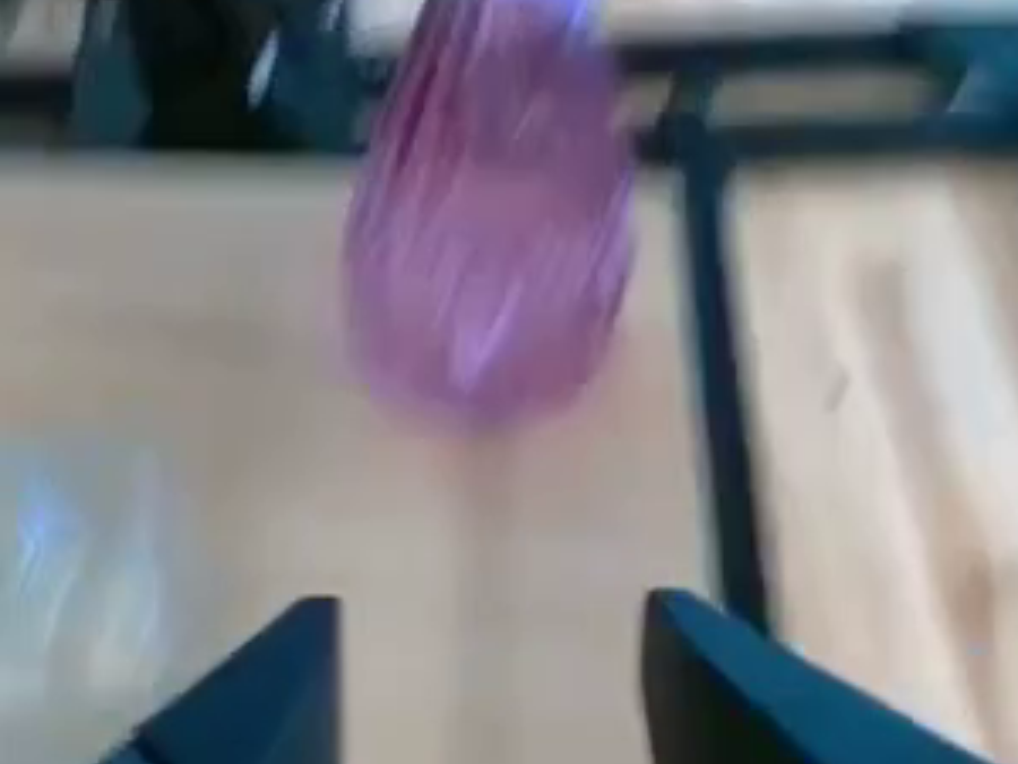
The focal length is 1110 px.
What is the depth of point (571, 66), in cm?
22.0
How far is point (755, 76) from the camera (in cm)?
52.1
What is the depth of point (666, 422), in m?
0.273
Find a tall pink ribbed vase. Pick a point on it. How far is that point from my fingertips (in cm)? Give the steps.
Where the fingertips would meet: pixel (496, 641), depth ≈ 10.9 cm
Tall pink ribbed vase: pixel (493, 185), depth ≈ 23.5 cm
Forward = object depth - fingertip depth = 23.5 - 10.9 = 12.6 cm
Right of the fingertips ≈ 1.2 cm
Down from the fingertips ≈ -7.5 cm
Total distance = √(forward² + right² + down²) = √(12.6² + 1.2² + (-7.5)²) = 14.7 cm
